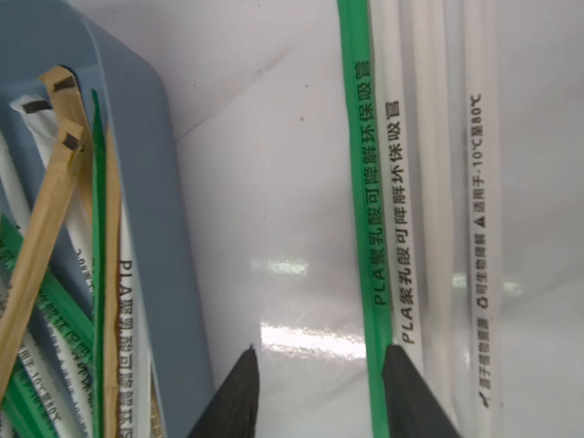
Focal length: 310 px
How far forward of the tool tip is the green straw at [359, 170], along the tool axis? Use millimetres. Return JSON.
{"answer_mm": 58}

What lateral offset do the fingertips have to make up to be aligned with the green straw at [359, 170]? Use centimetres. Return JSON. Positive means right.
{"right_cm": 1.5}

